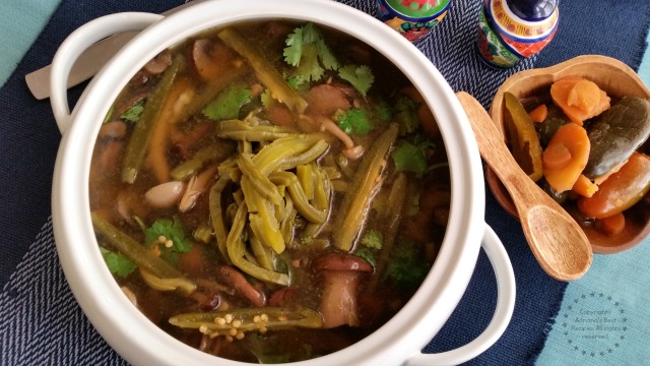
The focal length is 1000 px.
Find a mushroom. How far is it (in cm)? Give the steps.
Location: (340, 287)
Endpoints: (338, 325), (341, 253)
Apparent span = √((341 - 338)² + (325 - 253)²) = 72 px
Real span ≈ 3.7 cm
Depth = focal length × real span / apparent span = 1000 × 3.7 / 72 = 51.4 cm
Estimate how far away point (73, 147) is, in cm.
50.3
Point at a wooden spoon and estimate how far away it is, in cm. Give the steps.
Location: (531, 203)
Endpoints: (458, 94), (580, 277)
Apparent span = √((580 - 458)² + (277 - 94)²) = 220 px
Real span ≈ 13.3 cm
Depth = focal length × real span / apparent span = 1000 × 13.3 / 220 = 60.5 cm
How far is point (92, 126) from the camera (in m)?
0.509
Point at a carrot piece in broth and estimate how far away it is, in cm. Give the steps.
Location: (566, 157)
Endpoints: (556, 189), (576, 124)
Apparent span = √((576 - 556)² + (189 - 124)²) = 68 px
Real span ≈ 4.2 cm
Depth = focal length × real span / apparent span = 1000 × 4.2 / 68 = 61.8 cm
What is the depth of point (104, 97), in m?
0.514
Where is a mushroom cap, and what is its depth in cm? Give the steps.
Location: (341, 262)
Endpoints: (313, 262), (372, 266)
Apparent span = √((372 - 313)² + (266 - 262)²) = 59 px
Real span ≈ 3.1 cm
Depth = focal length × real span / apparent span = 1000 × 3.1 / 59 = 52.5 cm
